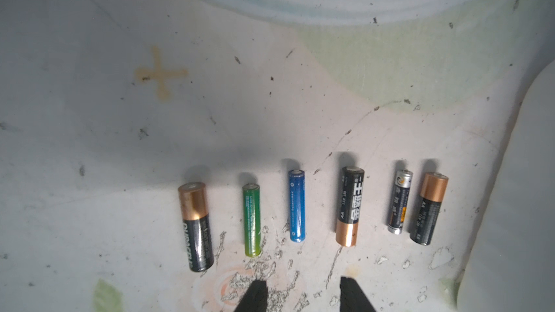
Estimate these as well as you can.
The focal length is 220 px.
The estimated length of the black copper-ended battery seen at (197, 235) is 0.049 metres.
From where the picture was taken, the black copper-ended battery seen at (197, 235) is about 0.124 metres away.
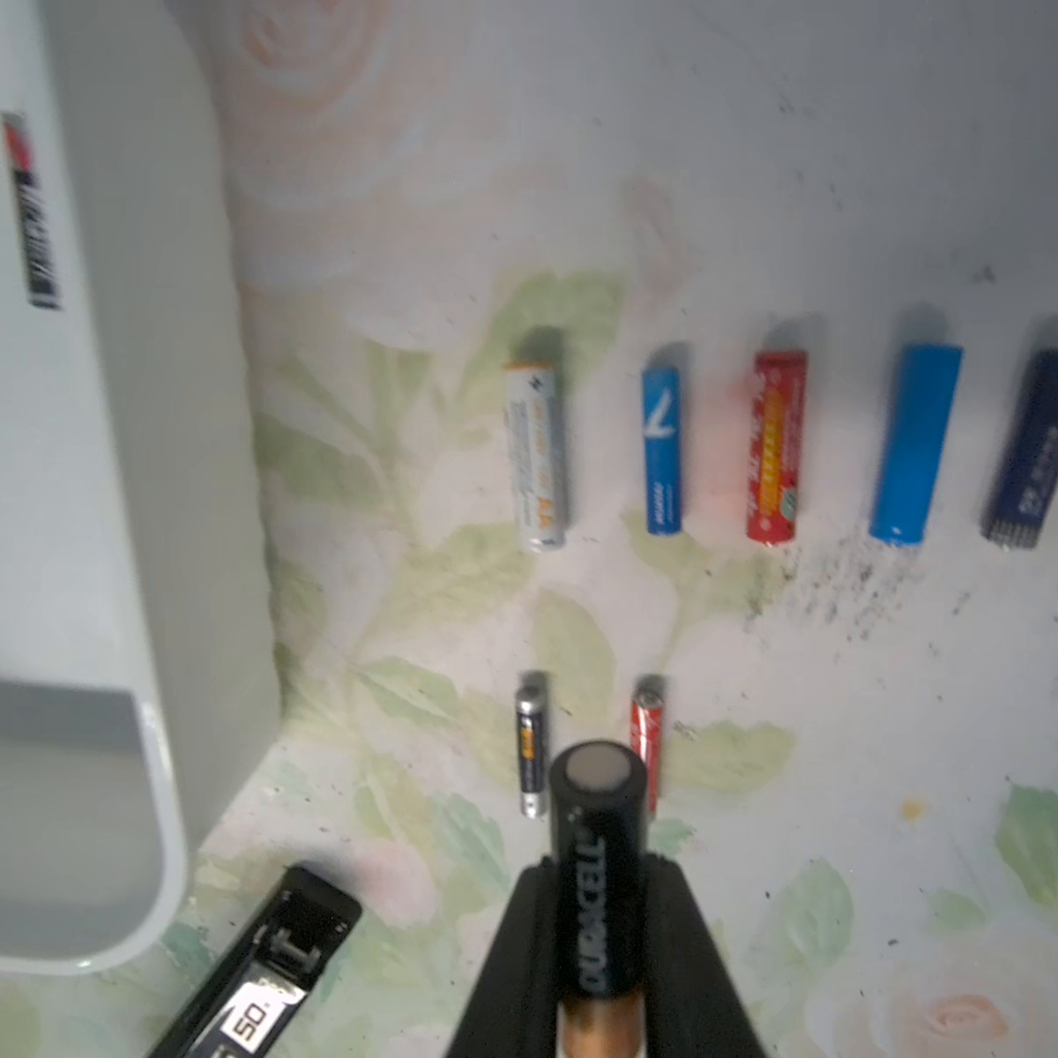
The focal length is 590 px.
From where the picture was taken, the black-and-silver battery seen at (598, 777) is about 0.080 metres away.
